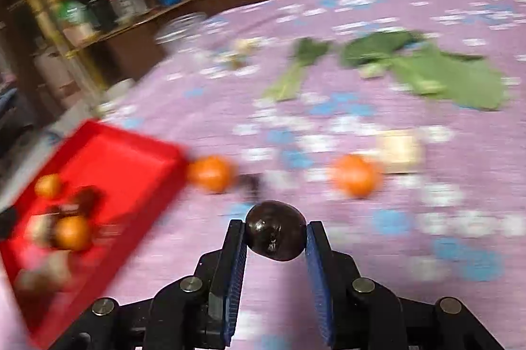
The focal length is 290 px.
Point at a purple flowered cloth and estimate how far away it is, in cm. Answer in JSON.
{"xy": [491, 205], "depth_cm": 16.3}
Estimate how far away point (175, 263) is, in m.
0.208
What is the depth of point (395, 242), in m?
0.173
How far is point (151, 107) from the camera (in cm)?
41.4
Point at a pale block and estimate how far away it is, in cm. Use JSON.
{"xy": [401, 150], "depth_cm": 19.3}
